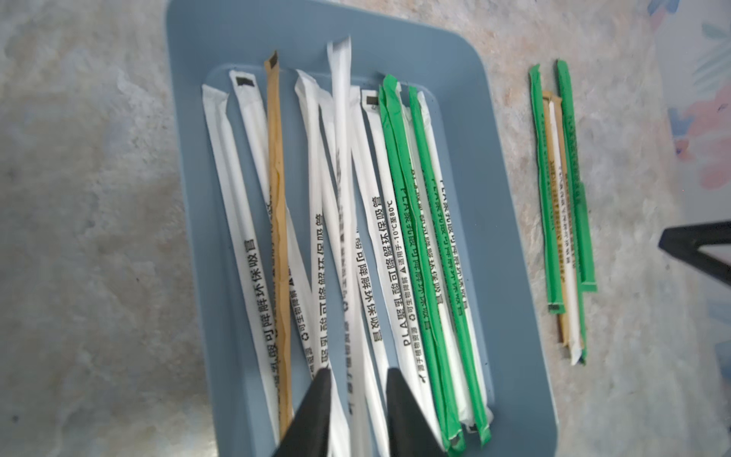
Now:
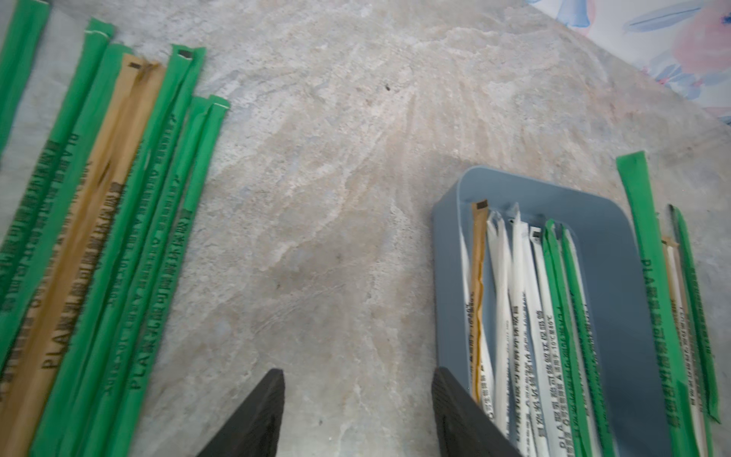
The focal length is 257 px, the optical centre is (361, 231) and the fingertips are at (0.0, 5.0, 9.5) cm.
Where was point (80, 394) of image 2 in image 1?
out of view
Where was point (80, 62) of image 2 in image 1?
out of view
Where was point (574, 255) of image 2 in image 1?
[427, 122]
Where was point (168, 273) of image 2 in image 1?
out of view
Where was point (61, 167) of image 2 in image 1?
out of view
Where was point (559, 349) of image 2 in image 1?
[404, 239]
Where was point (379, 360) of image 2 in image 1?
[123, 309]
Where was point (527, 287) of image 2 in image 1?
[360, 169]
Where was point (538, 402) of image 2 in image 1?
[375, 302]
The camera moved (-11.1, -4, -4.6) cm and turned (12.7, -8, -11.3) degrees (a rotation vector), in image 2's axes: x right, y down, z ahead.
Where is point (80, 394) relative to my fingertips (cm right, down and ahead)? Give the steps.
Same point in image 1: out of view, so can't triangulate
Depth: about 11.8 cm
Right of the camera: about -13.0 cm
Down from the camera: about 7.0 cm
From the fingertips = (right, down, depth) - fingertips = (-13.0, 7.0, 11.8) - (0.0, 5.0, 9.5) = (-13.0, 2.0, 2.3) cm
If I closed now, would that point be between the fingertips? no
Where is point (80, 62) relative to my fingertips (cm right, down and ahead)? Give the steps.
Same point in image 1: out of view, so can't triangulate
Depth: about 15.5 cm
Right of the camera: about -17.0 cm
Down from the camera: about -9.6 cm
From the fingertips = (right, down, depth) - fingertips = (-17.0, -9.6, 15.5) - (0.0, 5.0, 9.5) = (-17.0, -14.6, 6.0) cm
If I closed now, would that point be between the fingertips? no
